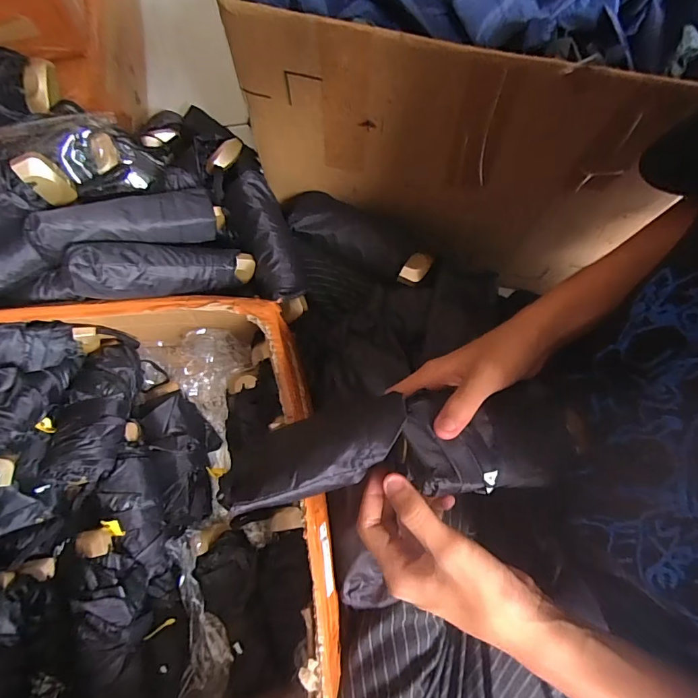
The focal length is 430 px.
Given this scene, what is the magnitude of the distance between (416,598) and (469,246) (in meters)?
0.394

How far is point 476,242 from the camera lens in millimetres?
515

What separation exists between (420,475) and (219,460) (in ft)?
1.118

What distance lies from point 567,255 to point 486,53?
0.933ft

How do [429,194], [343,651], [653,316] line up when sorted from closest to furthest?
[653,316] → [343,651] → [429,194]

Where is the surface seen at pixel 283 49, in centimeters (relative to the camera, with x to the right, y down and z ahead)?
(-5.3, -24.3, 34.7)

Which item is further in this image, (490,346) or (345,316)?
(345,316)

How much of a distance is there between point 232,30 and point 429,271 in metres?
0.281

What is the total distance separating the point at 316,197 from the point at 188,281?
0.185 meters

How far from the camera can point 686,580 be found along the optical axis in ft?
0.744

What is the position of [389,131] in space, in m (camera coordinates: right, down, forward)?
(0.037, -0.202, 0.397)

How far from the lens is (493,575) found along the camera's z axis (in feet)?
0.818

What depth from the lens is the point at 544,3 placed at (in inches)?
16.85

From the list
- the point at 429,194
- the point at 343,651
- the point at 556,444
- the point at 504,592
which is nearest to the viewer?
the point at 504,592

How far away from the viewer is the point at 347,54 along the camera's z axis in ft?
1.101

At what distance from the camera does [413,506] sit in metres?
0.264

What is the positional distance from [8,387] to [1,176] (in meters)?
0.195

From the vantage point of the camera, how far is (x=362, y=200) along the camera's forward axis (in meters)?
0.489

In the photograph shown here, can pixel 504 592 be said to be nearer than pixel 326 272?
Yes

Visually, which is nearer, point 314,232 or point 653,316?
point 653,316

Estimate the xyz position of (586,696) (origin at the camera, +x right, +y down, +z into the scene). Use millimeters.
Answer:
(131, 191, 236)

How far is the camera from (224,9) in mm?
331

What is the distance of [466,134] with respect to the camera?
14.99 inches
